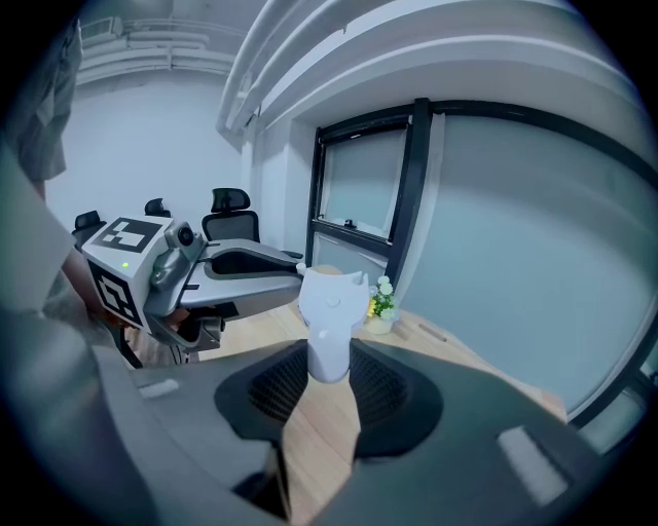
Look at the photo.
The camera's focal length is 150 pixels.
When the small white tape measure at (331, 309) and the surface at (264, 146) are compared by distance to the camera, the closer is the small white tape measure at (331, 309).
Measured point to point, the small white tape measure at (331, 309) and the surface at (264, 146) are 1.98 m apart.
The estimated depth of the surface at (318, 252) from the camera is 1.57 m.
